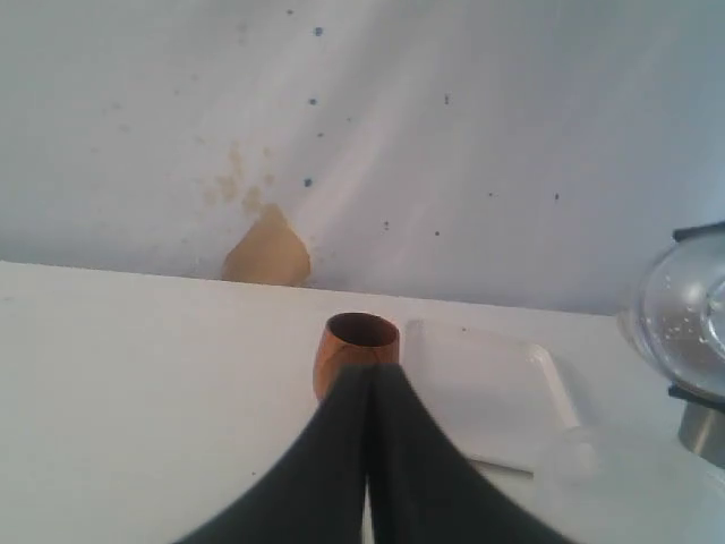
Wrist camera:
Prompt: Straight-line distance, the surface at (108, 142) to the surface at (76, 136)?
Response: 3.0 cm

Prompt: Straight-line distance, the surface at (441, 147) to the surface at (71, 136)?
Response: 38.2 cm

Prompt: Straight-line distance, the surface at (460, 161) to the surface at (272, 269)?
Response: 24.6 cm

Prompt: What distance separates the surface at (71, 136) from the camera?
Response: 56.8 cm

Prompt: How far away does the surface at (272, 269) sit from the point where this was shot?
Response: 64.3 cm

Prompt: Would you say the surface at (441, 147) lies more than 87 cm from where the camera is?
Response: no

